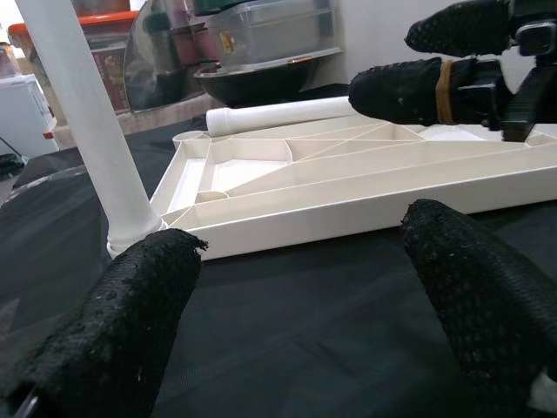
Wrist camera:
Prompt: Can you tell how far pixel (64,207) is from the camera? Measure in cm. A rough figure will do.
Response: 46 cm

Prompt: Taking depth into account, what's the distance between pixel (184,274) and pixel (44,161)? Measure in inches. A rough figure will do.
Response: 30 in

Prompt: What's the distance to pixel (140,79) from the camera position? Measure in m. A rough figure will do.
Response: 1.01 m

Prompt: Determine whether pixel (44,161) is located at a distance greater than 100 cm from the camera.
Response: no

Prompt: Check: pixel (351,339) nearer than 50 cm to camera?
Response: yes

